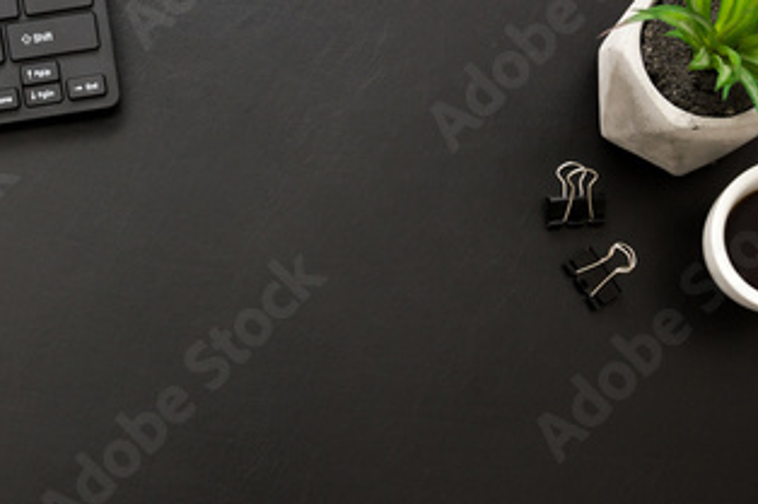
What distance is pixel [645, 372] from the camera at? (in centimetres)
I'd say 62.2 centimetres.
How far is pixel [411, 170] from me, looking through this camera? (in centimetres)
Somewhere near 63.6 centimetres.
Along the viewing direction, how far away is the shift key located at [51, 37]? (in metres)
Depth: 0.626 metres.
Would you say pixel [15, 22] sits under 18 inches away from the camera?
no
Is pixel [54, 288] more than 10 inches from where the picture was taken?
yes
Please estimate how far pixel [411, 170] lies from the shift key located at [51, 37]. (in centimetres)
Approximately 16.4 centimetres.
